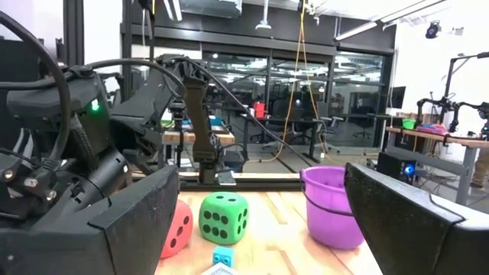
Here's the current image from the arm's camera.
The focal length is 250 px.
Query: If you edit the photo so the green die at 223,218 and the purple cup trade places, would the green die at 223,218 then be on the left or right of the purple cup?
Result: Right
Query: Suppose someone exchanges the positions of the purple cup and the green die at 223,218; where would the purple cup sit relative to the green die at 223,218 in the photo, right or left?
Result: Left
